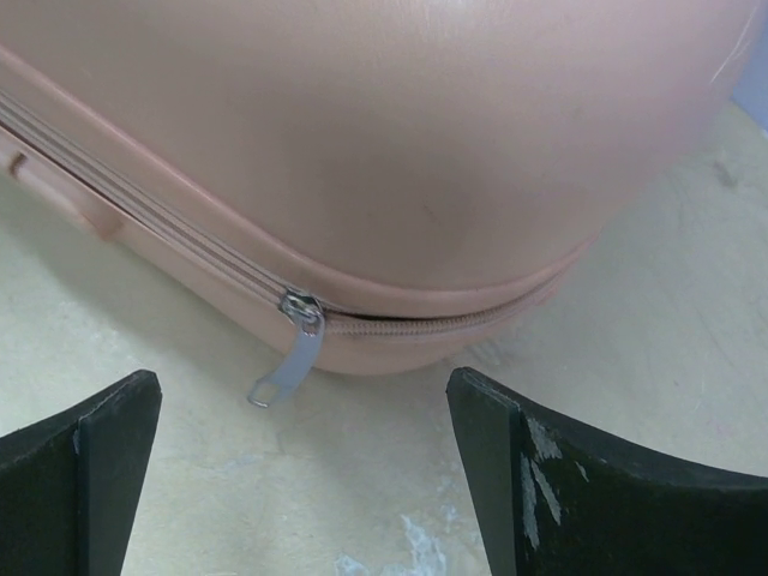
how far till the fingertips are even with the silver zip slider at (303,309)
about 2.7 cm
